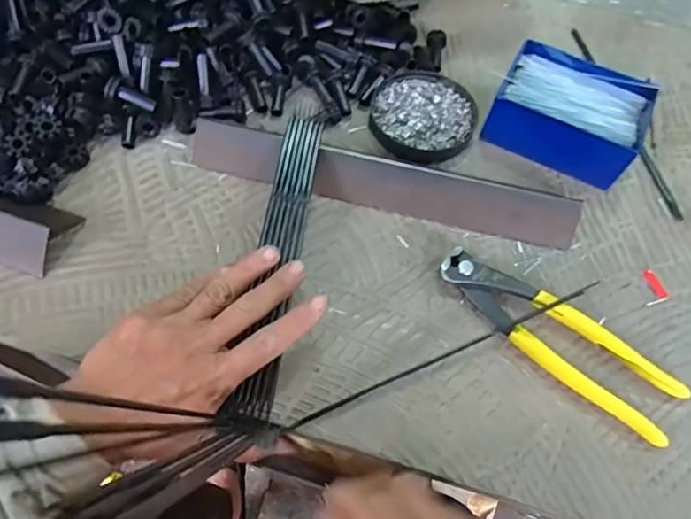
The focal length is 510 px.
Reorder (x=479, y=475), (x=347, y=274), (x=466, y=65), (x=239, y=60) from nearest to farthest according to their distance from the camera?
(x=479, y=475) < (x=347, y=274) < (x=239, y=60) < (x=466, y=65)

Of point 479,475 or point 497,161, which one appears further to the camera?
point 497,161

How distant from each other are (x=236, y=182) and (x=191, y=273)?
0.263 feet

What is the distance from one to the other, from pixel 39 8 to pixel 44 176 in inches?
6.32

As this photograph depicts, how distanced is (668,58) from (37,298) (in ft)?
1.882

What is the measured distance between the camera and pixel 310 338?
325mm

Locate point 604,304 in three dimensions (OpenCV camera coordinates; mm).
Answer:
(176, 30, 350)

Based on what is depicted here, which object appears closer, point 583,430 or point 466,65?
point 583,430

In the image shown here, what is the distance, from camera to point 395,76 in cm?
42.9

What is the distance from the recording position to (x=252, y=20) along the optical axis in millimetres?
400

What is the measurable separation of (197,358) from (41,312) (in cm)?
12.2

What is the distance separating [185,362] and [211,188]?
0.145m

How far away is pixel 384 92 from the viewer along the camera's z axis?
41.9 cm

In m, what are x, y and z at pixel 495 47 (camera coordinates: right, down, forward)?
(0.139, -0.198, 0.478)

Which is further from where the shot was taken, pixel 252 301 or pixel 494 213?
pixel 494 213

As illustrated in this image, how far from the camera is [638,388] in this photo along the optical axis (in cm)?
32.7

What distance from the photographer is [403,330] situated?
334 mm

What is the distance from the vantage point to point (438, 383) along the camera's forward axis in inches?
12.53

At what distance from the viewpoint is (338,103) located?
1.363ft

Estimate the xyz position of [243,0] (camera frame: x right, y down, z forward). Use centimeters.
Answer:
(-8.3, -21.0, 41.3)

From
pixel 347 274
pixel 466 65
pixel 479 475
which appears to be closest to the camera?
pixel 479 475

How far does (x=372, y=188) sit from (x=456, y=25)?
22.1 centimetres

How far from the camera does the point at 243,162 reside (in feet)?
1.252
